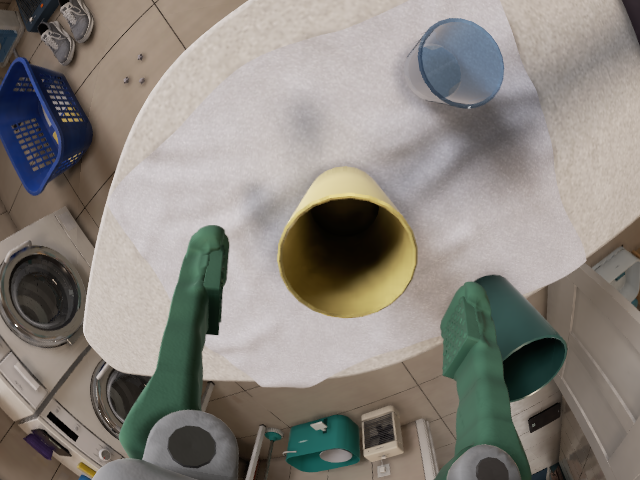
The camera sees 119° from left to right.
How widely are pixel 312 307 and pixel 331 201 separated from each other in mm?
102

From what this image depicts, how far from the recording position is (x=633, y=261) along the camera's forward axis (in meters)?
1.00

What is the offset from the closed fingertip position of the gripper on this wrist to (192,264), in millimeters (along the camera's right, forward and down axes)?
(-55, -31, -10)

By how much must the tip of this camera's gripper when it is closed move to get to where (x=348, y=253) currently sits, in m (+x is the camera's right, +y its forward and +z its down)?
(0.011, 0.095, -0.009)

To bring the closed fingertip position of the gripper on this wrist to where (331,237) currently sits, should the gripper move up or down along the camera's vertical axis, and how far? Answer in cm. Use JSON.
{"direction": "up", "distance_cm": 2.1}

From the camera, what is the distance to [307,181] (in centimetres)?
24.1

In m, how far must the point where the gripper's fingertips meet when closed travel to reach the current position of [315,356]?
0.21

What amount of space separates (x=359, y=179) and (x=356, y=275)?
6.3 cm

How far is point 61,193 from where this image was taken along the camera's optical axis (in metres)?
1.20

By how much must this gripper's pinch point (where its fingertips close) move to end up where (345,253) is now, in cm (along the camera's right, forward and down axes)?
(0.9, 9.6, -0.9)

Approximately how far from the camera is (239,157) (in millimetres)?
235

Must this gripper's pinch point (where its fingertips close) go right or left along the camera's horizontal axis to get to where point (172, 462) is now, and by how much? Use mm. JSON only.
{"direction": "left", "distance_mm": 37}

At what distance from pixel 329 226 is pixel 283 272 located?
0.10 metres

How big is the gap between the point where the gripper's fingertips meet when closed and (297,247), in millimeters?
64

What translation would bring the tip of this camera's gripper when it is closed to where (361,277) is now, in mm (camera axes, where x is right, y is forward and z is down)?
(17, 64, 6)

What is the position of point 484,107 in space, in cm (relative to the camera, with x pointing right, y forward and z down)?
(13.0, 20.5, -10.5)

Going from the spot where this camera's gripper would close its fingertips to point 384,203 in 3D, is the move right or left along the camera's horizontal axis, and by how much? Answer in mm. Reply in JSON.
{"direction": "right", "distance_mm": 20}

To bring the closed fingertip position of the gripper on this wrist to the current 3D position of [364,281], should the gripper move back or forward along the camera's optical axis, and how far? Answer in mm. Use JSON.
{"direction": "forward", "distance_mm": 59}

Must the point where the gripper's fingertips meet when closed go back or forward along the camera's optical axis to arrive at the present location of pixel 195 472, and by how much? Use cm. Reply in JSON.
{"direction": "back", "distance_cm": 9.3}

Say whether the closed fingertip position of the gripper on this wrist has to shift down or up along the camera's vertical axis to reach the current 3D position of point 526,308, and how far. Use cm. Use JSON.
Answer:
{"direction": "down", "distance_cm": 3.6}
